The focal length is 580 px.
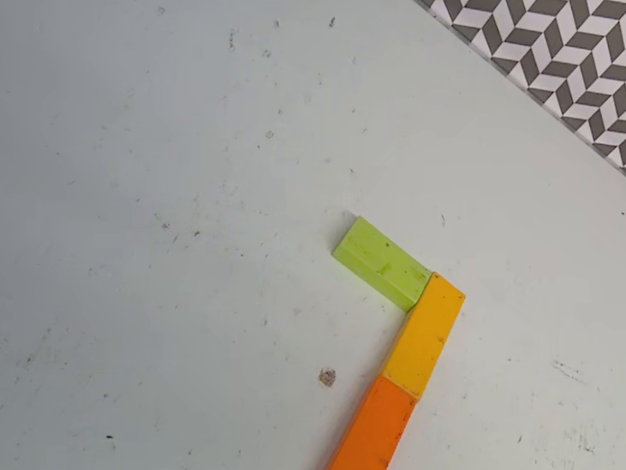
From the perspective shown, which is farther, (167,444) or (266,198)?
(266,198)

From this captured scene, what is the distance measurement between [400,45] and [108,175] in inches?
10.93

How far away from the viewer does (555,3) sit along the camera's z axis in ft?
1.794

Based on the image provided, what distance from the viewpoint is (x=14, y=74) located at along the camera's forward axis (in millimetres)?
388

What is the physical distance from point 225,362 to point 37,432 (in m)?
0.083

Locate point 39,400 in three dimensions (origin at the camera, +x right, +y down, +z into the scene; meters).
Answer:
(-0.113, 0.071, 0.310)

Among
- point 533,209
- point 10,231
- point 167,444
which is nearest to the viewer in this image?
point 167,444

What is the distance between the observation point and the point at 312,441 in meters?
0.338

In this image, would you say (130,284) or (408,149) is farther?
(408,149)

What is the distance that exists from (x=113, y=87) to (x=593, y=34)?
423mm

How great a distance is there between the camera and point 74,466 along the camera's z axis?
11.79 inches

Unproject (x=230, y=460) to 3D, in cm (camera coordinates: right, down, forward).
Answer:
(-3.9, 11.0, 32.0)

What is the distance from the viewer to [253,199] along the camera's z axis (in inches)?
15.93

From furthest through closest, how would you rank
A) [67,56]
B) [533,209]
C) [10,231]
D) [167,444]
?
[533,209], [67,56], [10,231], [167,444]

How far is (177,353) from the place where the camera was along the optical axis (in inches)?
13.36

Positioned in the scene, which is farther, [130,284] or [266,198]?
[266,198]

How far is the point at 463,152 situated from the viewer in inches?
20.22

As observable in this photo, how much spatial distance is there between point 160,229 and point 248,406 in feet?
0.345

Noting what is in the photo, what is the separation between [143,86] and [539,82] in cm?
38.7

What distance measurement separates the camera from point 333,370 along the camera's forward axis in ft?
1.193

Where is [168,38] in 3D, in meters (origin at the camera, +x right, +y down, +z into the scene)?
(-0.081, -0.115, 0.442)

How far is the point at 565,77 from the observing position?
1.918 ft

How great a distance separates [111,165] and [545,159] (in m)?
0.386
